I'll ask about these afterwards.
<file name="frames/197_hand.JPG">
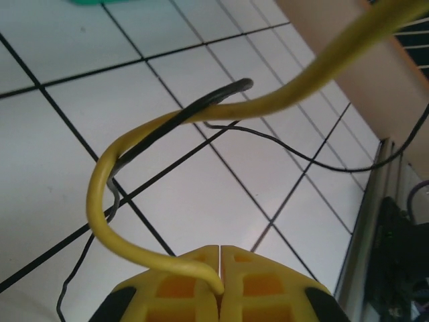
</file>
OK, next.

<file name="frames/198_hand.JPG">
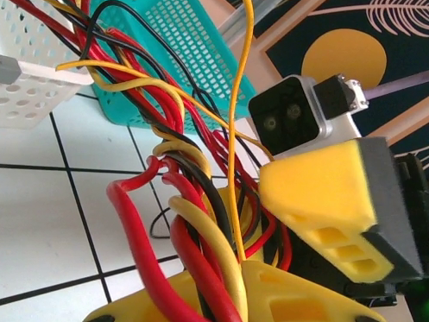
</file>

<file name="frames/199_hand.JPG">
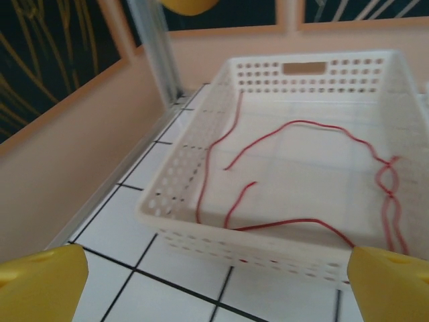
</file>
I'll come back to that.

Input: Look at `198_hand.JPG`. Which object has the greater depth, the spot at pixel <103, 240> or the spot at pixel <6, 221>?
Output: the spot at pixel <103, 240>
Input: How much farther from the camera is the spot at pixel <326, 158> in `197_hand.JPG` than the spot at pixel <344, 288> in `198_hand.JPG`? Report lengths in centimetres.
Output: 22 centimeters
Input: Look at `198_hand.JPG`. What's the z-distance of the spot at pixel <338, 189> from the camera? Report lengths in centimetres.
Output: 11 centimeters
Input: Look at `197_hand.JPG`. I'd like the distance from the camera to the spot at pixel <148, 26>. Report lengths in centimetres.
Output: 28 centimeters
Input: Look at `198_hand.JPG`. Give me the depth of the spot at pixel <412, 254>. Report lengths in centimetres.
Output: 12 centimeters
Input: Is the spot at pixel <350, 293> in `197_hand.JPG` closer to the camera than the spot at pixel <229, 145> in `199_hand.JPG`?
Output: yes
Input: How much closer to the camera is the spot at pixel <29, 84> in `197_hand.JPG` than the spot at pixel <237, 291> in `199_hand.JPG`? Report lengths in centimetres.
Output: 7 centimeters
